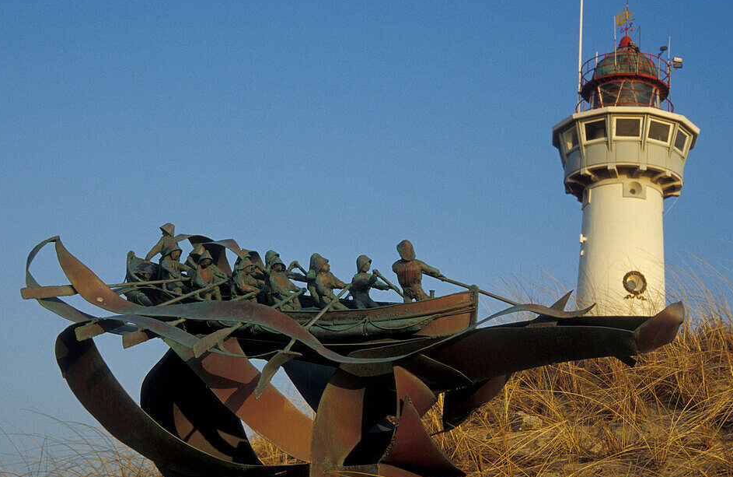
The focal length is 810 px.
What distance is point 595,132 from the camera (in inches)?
863

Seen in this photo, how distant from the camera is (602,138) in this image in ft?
70.7

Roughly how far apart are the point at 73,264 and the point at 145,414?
5.94 ft

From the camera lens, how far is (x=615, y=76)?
2272 cm

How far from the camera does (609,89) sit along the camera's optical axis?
23.0m

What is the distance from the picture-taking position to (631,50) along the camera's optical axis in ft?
76.3

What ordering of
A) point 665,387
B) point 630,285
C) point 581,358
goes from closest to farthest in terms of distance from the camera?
1. point 581,358
2. point 665,387
3. point 630,285

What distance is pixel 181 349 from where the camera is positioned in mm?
7392

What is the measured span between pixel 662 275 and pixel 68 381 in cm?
1694

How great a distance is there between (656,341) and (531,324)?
1.14 m

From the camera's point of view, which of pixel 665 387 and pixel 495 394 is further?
pixel 665 387

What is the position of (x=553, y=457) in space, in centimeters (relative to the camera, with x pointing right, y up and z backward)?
(212, -249, -916)

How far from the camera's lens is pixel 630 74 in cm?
2251

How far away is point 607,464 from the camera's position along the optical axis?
8.60 meters

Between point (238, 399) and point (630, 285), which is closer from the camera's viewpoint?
point (238, 399)

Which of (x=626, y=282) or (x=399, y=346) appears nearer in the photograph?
(x=399, y=346)

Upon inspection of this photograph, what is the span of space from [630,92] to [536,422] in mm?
14639

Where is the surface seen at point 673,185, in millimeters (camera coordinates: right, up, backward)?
(8472, 1457, -22278)

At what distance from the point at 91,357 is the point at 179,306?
0.94 metres

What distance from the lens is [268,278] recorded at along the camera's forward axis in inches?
338

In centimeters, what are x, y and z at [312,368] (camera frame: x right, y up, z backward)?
(-60, -144, -904)

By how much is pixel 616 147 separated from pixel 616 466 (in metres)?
14.2

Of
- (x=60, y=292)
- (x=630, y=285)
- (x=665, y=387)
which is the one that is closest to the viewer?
(x=60, y=292)
